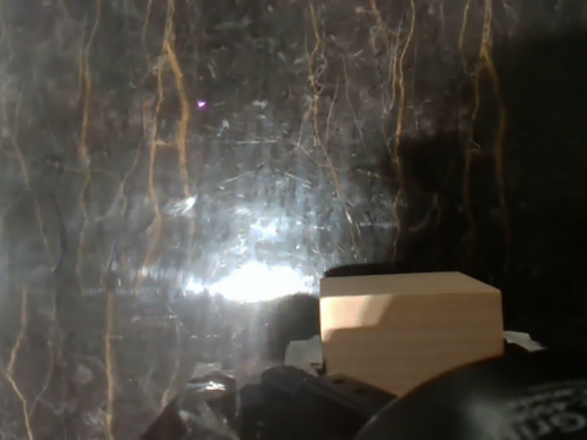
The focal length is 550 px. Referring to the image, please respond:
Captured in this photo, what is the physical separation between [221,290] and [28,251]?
9.3 cm

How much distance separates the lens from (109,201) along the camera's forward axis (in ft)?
0.864

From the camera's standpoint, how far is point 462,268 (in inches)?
10.03

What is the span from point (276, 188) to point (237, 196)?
0.061ft

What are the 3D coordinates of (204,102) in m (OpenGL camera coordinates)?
(-0.042, 0.055, -0.261)

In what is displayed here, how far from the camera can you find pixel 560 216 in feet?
0.828

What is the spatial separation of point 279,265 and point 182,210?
0.052m

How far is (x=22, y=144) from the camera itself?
266mm

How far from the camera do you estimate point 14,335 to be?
26.5 cm

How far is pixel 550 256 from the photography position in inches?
9.94

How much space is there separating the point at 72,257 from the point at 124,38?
0.346 feet

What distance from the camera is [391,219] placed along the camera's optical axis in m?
0.256

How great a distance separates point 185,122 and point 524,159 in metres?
0.158

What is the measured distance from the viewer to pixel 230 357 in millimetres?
260

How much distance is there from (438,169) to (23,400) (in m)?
0.223

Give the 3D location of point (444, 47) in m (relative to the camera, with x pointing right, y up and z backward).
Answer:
(0.070, 0.080, -0.256)

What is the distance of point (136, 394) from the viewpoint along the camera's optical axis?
26.2 centimetres

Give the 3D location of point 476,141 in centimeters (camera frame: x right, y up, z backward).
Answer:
(8.5, 3.6, -25.5)
